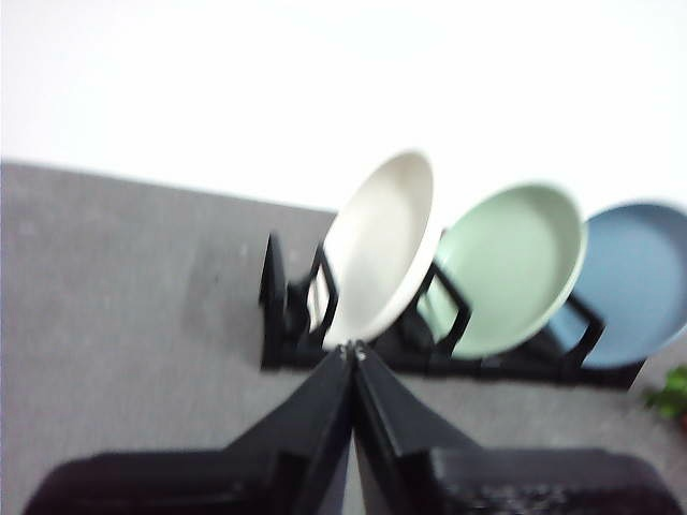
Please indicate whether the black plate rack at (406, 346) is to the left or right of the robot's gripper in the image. Right.
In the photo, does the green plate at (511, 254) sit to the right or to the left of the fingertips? Right.
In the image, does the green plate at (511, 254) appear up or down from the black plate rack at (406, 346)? Up.
